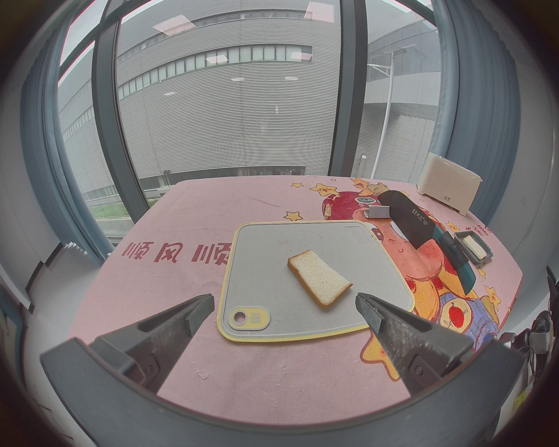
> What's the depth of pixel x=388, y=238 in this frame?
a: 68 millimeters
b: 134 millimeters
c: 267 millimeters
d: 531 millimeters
c
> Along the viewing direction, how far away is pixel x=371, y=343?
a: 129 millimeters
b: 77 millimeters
a
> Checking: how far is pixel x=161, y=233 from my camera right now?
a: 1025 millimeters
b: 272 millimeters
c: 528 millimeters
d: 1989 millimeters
b
